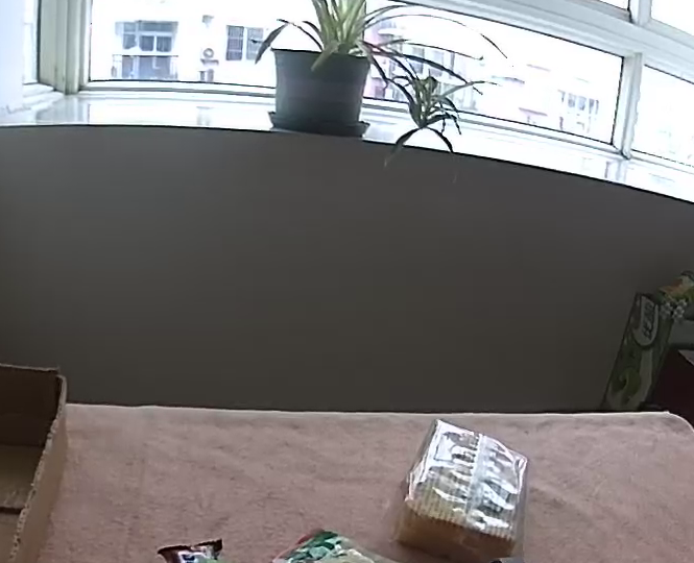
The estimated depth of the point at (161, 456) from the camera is 44.0 cm.
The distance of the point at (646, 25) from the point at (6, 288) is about 186.4 cm.
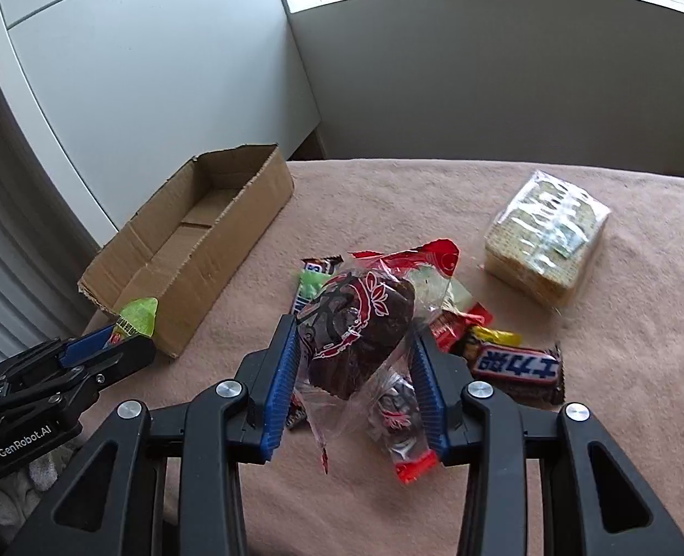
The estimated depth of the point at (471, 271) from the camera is 25.9 cm.
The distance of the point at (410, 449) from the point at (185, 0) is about 67.2 cm.
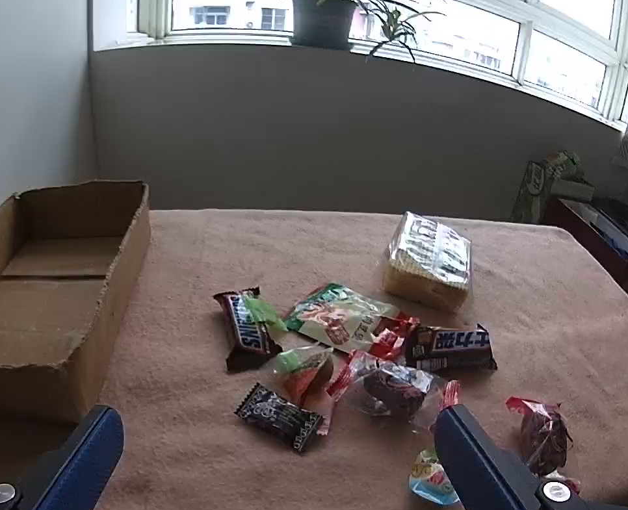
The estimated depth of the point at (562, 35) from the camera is 147.0 cm.
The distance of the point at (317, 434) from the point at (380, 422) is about 4.4 cm.
